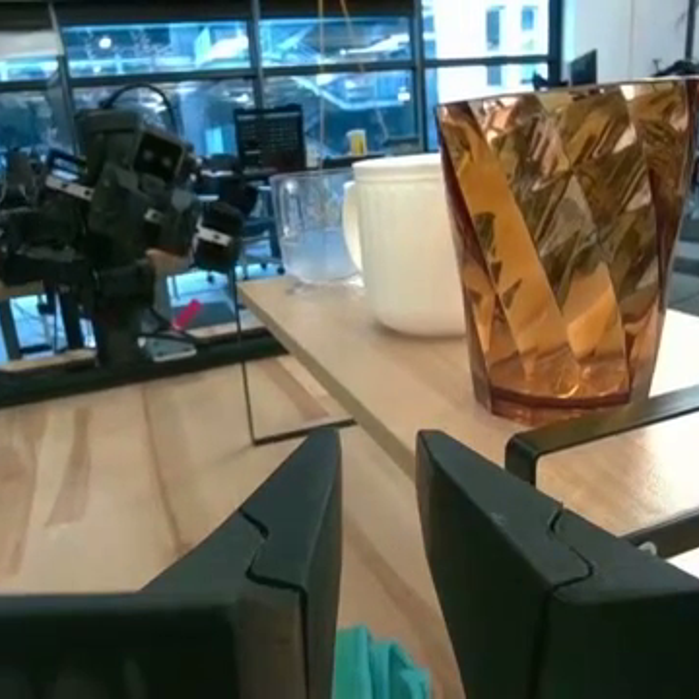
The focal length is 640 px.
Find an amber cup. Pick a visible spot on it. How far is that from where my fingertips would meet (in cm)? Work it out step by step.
Where the fingertips would meet: pixel (394, 459), depth ≈ 10.9 cm
Amber cup: pixel (565, 245), depth ≈ 20.1 cm
Ahead = object depth − fingertip depth = 20.1 − 10.9 = 9.2 cm
Right of the fingertips ≈ 6.4 cm
Down from the fingertips ≈ -5.2 cm
Distance = √(ahead² + right² + down²) = √(9.2² + 6.4² + (-5.2)²) = 12.4 cm
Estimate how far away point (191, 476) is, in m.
0.52
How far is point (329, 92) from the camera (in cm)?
483.1
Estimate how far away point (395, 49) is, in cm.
483.8
